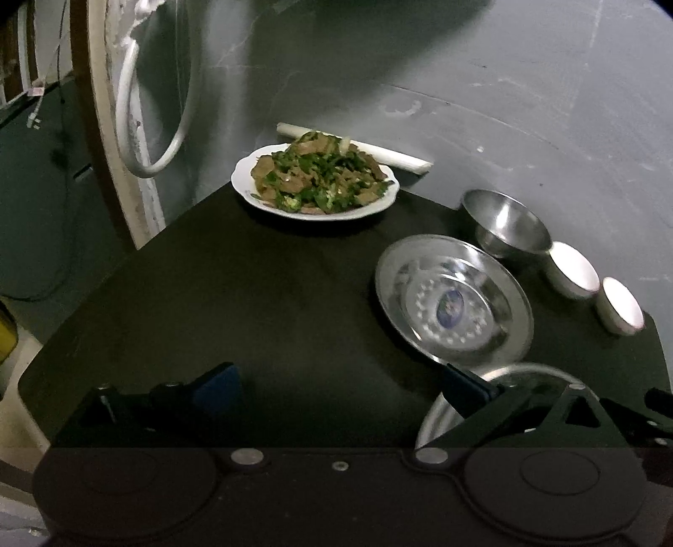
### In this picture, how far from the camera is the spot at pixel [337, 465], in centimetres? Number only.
5.5

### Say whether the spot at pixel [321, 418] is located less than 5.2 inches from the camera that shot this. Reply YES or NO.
NO

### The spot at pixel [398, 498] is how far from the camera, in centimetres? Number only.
4.5

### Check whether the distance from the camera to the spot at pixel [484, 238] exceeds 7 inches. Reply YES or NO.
YES

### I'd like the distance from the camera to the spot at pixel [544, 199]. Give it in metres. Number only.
0.341

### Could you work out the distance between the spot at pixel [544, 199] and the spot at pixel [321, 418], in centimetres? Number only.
38.2

